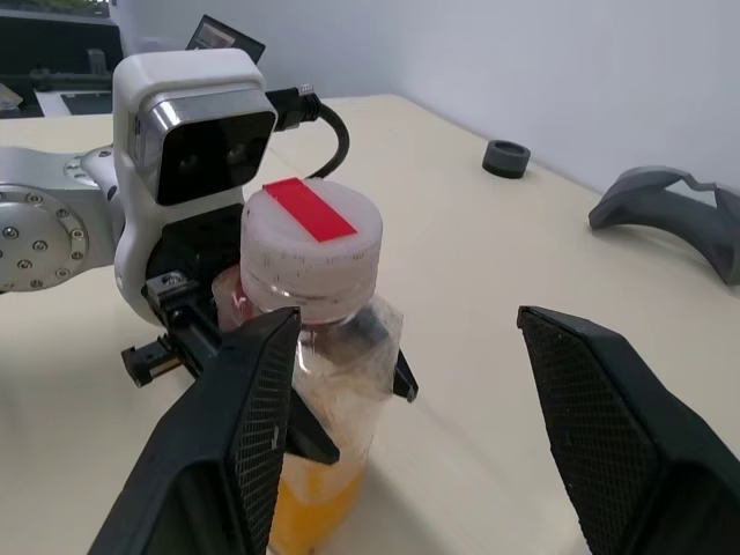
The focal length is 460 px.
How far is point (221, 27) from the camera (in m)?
1.01
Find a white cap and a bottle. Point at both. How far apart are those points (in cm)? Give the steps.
White cap: pixel (325, 276), depth ≈ 11.9 cm
Bottle: pixel (312, 231), depth ≈ 12.2 cm
Difference in the image plane ≈ 1.3 cm
Depth difference = 12.2 - 11.9 = 0.3 cm
Total distance = √(difference in the image plane² + depth difference²) = √(1.3² + 0.3²) = 1.3 cm
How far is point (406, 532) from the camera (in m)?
0.23
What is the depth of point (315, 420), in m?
0.14
